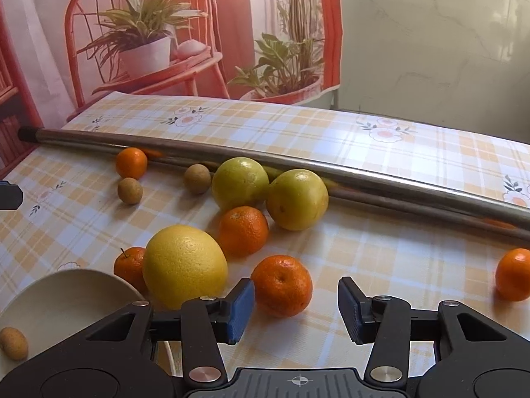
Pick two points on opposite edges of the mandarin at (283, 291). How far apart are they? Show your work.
Actual size ≈ 3.9 cm
Edges: (275, 255), (290, 317)
Size in pixels = √((290 − 275)² + (317 − 255)²) = 64 px
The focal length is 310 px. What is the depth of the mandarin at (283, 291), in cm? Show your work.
Depth = focal length × actual size ÷ size in pixels = 310 × 3.9 ÷ 64 = 18.9 cm
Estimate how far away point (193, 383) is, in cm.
5.5
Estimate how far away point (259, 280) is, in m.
0.180
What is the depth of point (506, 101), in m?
1.040
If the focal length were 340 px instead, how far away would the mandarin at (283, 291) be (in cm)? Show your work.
Depth = focal length × actual size ÷ size in pixels = 340 × 3.9 ÷ 64 = 20.7 cm
